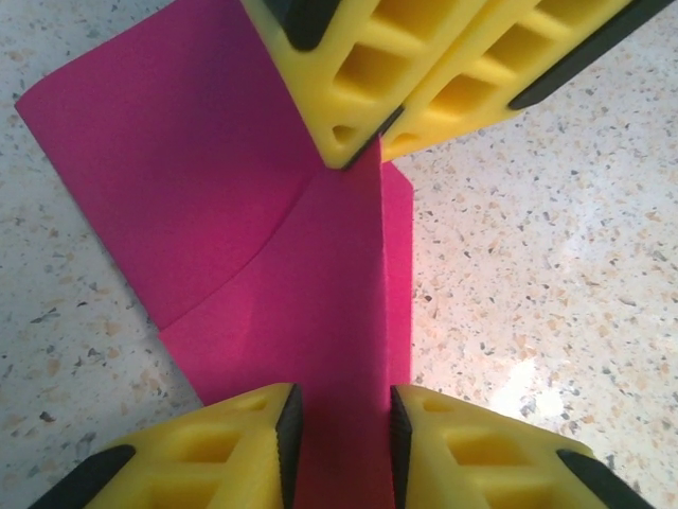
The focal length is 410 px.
Gripper needs to face the pink sheet seen at [267, 260]. What's the shift across and up/down?
The move is 2.3 centimeters to the left and 1.7 centimeters up.
Tell me the along-axis distance from the gripper's tips to the pink sheet seen at [267, 260].
Approx. 3.8 centimeters.
